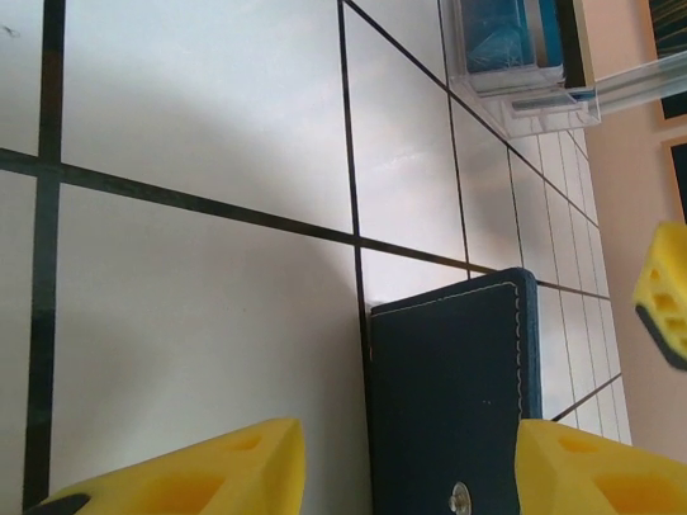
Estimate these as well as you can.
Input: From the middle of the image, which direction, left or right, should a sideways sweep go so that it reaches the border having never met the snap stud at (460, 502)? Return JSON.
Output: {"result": "left"}
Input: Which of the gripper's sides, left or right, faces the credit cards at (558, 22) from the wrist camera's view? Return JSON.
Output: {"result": "right"}
